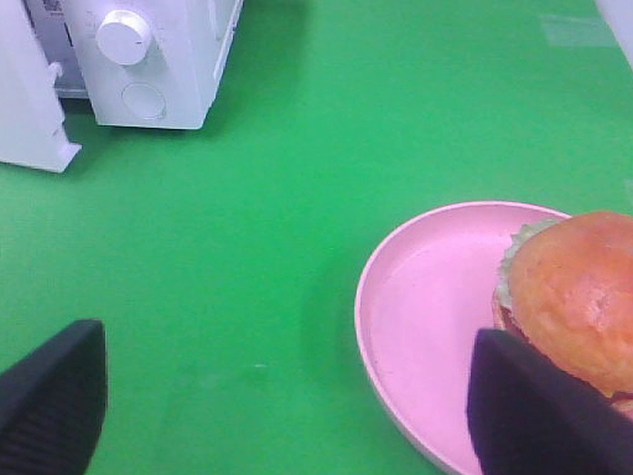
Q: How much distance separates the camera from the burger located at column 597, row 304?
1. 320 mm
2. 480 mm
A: 1
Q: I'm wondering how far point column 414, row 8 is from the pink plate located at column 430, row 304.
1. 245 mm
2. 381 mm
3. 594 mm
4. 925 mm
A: 2
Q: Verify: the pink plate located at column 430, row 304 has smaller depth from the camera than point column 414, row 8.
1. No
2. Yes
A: 2
